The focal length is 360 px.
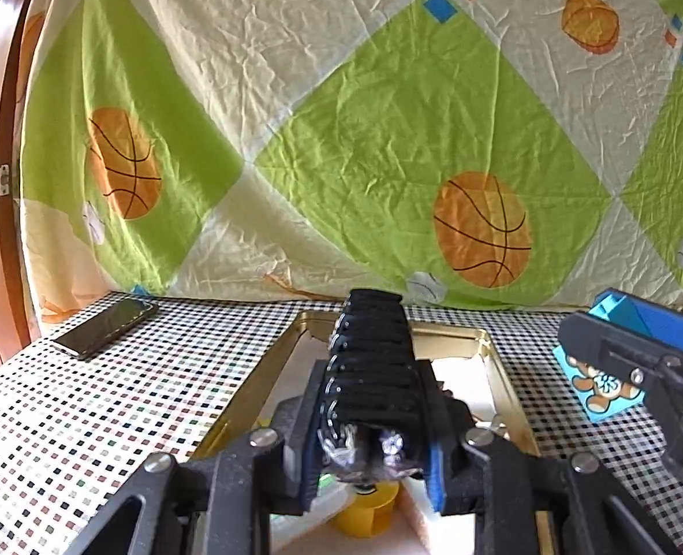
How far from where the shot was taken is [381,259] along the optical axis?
0.47m

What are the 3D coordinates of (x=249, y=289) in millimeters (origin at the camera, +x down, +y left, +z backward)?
(17, 132, -492)

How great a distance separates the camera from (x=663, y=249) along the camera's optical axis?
1.472 ft

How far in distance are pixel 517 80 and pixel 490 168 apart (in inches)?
5.43

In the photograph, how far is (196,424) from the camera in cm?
25.3

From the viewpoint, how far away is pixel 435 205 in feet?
1.43

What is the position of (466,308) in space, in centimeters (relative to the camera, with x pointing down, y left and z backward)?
(4.7, -18.8, -50.6)

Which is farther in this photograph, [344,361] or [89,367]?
[89,367]

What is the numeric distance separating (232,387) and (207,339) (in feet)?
0.34

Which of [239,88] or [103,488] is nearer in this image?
[103,488]

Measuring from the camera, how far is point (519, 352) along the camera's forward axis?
0.39m

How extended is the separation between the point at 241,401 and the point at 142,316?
269 millimetres

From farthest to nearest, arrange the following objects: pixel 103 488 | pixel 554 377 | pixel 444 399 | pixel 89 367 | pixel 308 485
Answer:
pixel 554 377 > pixel 89 367 > pixel 103 488 > pixel 444 399 > pixel 308 485

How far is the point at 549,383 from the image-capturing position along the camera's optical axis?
32.2cm

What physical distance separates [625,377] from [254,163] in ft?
1.46

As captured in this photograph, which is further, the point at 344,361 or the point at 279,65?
the point at 279,65

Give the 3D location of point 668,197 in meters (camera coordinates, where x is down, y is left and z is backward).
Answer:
(-0.150, -0.590, -0.421)

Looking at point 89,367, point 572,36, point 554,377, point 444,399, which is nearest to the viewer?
point 444,399

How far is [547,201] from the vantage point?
433mm

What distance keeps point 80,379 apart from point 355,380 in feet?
1.11

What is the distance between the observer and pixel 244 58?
374 mm

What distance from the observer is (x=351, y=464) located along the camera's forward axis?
0.242ft

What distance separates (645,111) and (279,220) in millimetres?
634
